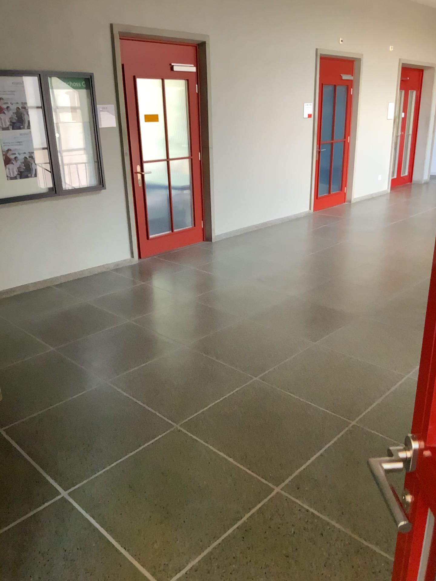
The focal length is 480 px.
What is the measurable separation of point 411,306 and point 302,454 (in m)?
2.24

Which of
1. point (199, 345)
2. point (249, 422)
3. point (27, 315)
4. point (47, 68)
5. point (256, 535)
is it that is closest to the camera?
point (256, 535)

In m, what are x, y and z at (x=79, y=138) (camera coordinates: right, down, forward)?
(-1.37, -1.45, 4.80)

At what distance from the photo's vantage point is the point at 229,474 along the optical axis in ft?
7.44

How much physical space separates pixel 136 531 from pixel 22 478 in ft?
2.16

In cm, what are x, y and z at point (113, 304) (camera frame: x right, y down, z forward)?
(-93, 18, 433)

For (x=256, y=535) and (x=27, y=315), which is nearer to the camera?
(x=256, y=535)

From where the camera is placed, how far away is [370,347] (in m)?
3.44

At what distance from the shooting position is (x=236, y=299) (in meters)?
4.38

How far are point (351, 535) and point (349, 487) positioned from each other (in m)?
0.26

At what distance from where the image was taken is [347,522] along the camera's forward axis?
1.99 meters

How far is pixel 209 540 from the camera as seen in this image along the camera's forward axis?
1.92 meters

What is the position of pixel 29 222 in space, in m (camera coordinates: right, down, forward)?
(-1.81, -0.60, 4.67)

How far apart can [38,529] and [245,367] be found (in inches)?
63.2

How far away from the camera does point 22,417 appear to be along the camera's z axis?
2721 mm

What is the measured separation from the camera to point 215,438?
2520 millimetres

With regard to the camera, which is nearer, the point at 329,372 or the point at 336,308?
the point at 329,372

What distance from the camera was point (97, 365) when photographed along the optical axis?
10.8ft

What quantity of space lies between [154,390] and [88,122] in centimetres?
307

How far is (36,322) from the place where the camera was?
3979mm

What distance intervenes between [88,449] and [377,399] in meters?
1.62

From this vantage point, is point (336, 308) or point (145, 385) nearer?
point (145, 385)

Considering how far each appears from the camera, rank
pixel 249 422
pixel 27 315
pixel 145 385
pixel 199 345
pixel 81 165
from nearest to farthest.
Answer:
pixel 249 422, pixel 145 385, pixel 199 345, pixel 27 315, pixel 81 165
